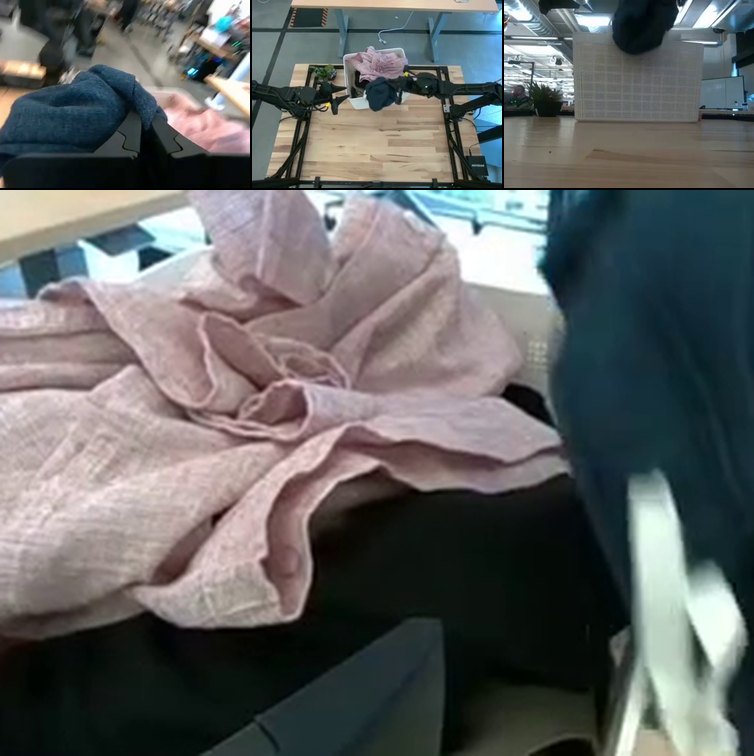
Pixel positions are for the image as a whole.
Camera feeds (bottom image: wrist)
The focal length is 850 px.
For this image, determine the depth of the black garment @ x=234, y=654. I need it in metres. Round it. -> 0.25
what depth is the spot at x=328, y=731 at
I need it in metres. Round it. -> 0.07
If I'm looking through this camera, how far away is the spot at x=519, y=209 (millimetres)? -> 3506
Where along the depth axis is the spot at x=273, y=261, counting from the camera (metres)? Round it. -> 0.34
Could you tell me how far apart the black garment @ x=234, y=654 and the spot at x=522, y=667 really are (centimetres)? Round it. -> 8
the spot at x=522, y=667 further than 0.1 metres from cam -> yes
